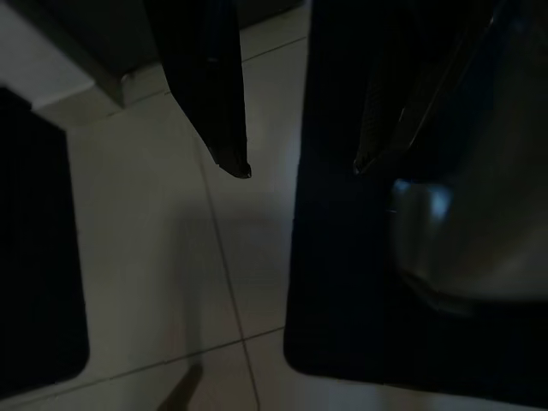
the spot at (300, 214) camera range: 27 in
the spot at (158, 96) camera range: 34 in
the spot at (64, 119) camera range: 34 in
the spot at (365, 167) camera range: 4 in
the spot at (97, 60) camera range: 32 in
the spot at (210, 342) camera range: 26 in
